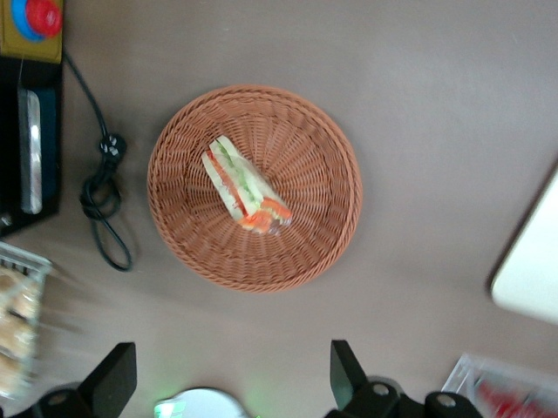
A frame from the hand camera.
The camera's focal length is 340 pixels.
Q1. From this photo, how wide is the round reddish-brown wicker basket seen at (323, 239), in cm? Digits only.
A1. 29.3

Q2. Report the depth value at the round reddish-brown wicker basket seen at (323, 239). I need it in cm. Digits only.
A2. 49.9

